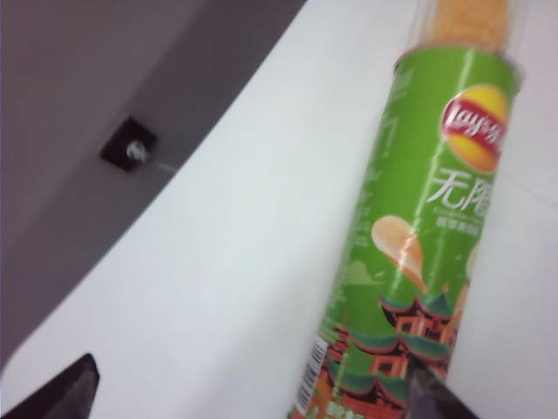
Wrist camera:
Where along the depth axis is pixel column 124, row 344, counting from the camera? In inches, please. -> Pixel column 124, row 344 sits about 10.7 inches away.
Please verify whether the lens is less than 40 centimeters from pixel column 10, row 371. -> yes
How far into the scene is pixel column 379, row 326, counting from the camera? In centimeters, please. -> 17.2 centimeters from the camera.
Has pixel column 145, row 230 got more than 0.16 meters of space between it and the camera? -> yes
